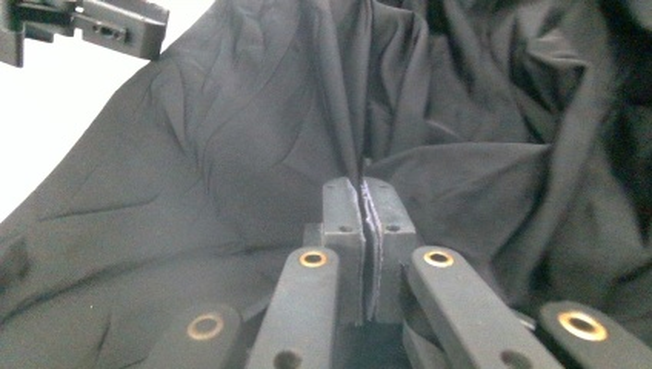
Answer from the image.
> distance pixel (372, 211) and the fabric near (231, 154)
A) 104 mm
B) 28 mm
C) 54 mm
A)
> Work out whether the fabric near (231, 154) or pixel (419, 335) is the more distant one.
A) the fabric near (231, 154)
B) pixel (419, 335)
A)
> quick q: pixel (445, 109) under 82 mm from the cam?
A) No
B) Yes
A)
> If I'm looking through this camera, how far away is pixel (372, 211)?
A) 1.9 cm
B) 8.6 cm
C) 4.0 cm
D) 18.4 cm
B)
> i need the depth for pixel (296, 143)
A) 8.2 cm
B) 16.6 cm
B)
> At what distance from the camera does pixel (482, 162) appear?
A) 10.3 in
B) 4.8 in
B)
